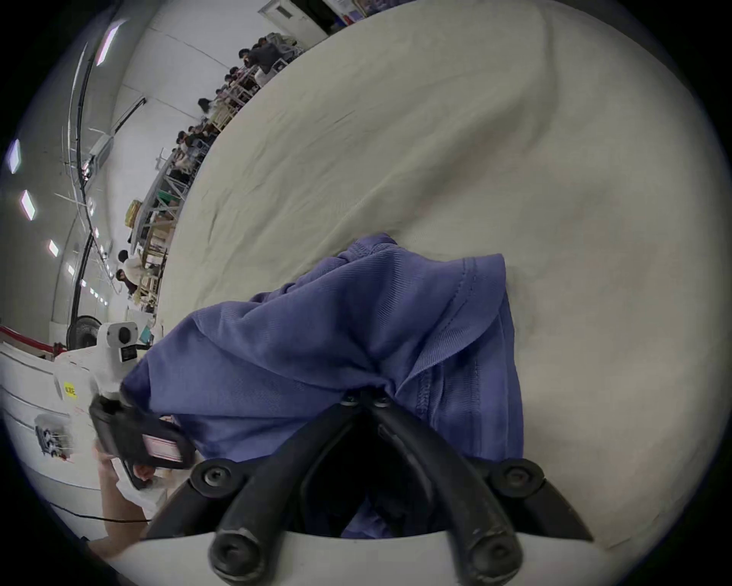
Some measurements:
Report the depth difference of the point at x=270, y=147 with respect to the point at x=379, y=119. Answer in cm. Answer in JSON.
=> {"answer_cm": 11.5}
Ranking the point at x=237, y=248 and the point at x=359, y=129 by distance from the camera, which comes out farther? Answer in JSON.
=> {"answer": "point at x=237, y=248"}
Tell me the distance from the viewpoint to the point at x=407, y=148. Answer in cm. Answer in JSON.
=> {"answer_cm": 12.7}
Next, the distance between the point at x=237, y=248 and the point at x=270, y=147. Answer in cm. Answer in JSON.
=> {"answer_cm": 17.3}
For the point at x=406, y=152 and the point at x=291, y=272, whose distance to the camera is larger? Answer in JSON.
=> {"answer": "point at x=291, y=272"}
